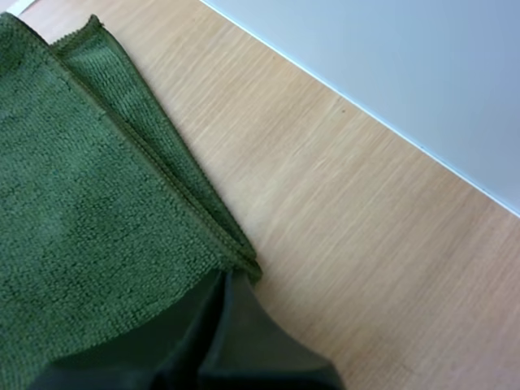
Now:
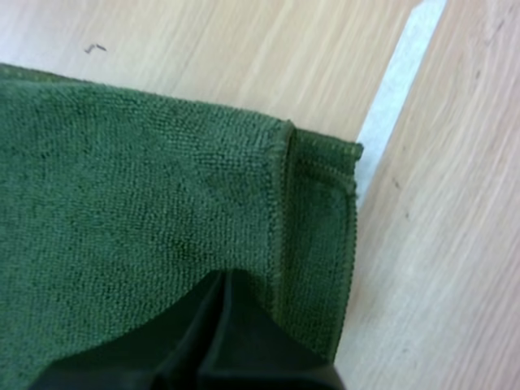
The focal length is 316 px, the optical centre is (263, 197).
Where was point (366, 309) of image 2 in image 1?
out of view
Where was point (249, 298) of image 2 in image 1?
on the gripper
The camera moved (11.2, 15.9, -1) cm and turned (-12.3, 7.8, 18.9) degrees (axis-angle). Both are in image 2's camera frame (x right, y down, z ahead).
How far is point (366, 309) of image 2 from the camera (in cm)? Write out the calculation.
Same point in image 1: out of view, so can't triangulate
Estimated depth ≈ 12.6 cm
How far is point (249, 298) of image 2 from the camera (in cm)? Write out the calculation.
Same point in image 1: it moves with the camera, so can't triangulate
Estimated depth ≈ 9.2 cm
